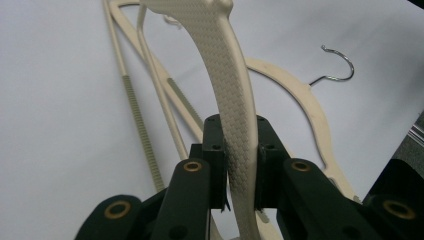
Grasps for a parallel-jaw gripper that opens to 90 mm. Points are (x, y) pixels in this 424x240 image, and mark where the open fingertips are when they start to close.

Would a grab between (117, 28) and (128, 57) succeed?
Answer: No

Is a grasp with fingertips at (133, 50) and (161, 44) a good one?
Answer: Yes

